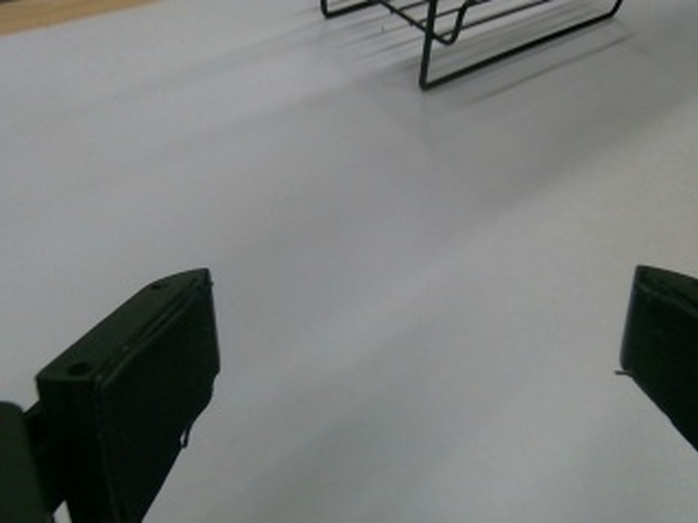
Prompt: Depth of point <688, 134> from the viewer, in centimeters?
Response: 26.3 centimeters or so.

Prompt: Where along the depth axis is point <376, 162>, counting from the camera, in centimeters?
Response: Estimated at 24.2 centimeters.

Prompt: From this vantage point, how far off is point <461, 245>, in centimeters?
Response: Depth: 21.0 centimeters.

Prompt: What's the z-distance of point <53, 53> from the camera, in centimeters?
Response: Roughly 29.8 centimeters from the viewpoint.

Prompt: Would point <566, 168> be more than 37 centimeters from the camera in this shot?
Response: No.

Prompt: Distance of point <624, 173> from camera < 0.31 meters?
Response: Yes.

